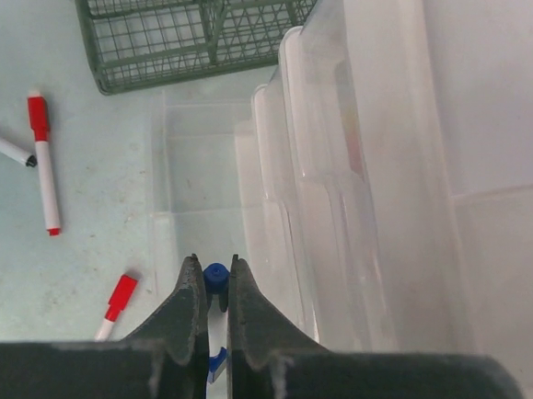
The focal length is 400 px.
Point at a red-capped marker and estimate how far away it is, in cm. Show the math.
Location: (37, 103)
Opposite edges: (35, 90), (52, 236)
Size in pixels = sqrt((52 - 35)^2 + (236 - 90)^2) = 147 px
True size ≈ 11.0 cm
Distance = focal length * true size / size in pixels = 400 * 11.0 / 147 = 29.9 cm
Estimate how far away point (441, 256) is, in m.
0.103
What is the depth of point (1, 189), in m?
0.297
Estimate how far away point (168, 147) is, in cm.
32.0
